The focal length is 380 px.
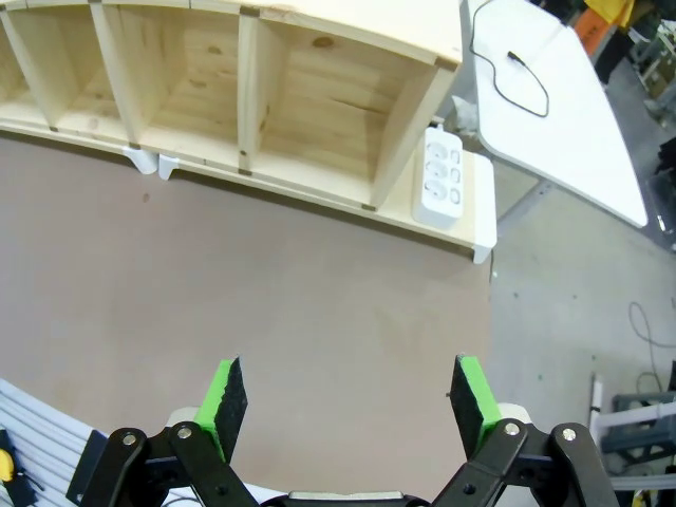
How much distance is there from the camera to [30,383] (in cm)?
40.0

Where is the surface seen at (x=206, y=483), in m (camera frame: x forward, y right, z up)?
(0.078, -0.032, -0.053)

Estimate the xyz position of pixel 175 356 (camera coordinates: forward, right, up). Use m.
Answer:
(0.473, -0.220, -0.128)

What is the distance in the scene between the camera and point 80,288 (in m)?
0.47

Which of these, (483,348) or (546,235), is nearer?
(483,348)

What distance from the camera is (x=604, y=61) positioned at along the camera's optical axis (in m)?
2.52

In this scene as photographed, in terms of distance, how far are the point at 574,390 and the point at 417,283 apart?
1.53m

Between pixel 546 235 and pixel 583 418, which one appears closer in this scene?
pixel 583 418

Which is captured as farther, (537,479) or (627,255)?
(627,255)

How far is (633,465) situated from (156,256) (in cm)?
225.1

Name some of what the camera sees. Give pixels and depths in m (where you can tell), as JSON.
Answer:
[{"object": "cable", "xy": [547, 104]}, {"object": "white side table", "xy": [577, 137], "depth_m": 0.904}, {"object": "white power strip", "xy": [437, 174], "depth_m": 0.574}]

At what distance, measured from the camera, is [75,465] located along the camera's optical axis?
1.225 ft

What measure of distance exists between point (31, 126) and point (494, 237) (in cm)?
84.6

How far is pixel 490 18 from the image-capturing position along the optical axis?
43.21 inches

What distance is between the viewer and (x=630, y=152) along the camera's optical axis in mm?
2585

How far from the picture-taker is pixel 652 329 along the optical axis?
184.9cm

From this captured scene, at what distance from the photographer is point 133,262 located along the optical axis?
50.9cm

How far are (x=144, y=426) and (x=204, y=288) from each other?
0.21m
